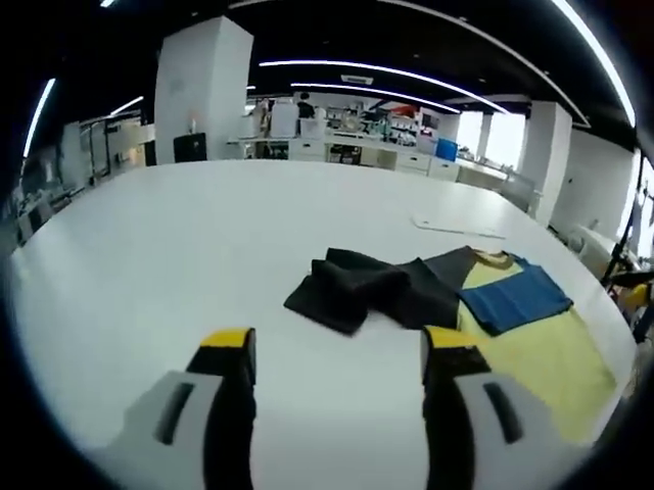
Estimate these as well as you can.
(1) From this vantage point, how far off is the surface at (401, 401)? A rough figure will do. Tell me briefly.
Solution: The distance from the camera to the surface at (401, 401) is 142 millimetres.
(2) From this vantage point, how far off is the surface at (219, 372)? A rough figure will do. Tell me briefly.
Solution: The distance from the camera to the surface at (219, 372) is 65 millimetres.
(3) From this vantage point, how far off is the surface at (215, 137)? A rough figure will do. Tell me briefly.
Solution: The distance from the camera to the surface at (215, 137) is 2022 millimetres.
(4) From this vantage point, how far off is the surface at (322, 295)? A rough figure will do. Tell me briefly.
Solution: The distance from the camera to the surface at (322, 295) is 239 millimetres.
